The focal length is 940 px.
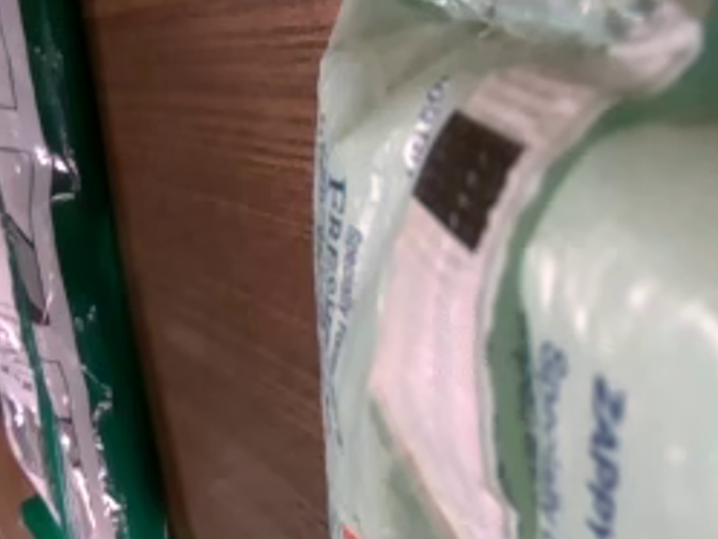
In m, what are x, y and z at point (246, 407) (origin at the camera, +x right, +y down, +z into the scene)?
(-0.020, 0.025, 0.167)

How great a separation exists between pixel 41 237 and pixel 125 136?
38 mm

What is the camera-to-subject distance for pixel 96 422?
0.217 meters

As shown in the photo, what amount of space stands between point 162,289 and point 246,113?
0.066 m

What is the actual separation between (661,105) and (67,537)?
0.914 feet

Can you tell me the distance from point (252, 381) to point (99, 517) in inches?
3.90

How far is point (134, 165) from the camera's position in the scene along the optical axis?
186 mm

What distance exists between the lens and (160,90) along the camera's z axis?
0.163 metres

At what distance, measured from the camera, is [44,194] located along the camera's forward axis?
201 mm

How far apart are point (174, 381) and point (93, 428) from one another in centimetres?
2.9

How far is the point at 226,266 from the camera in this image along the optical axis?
6.20 inches

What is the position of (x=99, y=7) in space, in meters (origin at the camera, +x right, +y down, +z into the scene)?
(-0.047, -0.048, 0.180)

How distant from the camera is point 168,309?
0.633 feet

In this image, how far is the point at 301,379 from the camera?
143 millimetres

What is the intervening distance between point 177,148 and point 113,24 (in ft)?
0.095

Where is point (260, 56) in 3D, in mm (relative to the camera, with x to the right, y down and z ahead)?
(-13, -28, 127)

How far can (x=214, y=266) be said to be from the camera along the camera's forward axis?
163 mm

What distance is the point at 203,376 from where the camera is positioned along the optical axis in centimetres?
18.3
